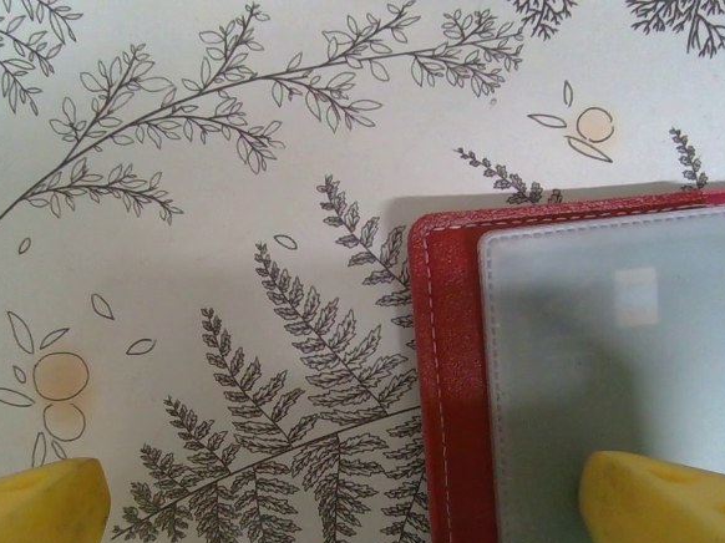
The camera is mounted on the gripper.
For the TCP to aim directly at the red card holder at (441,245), the required in-plane correction is two centimetres right and four centimetres up.
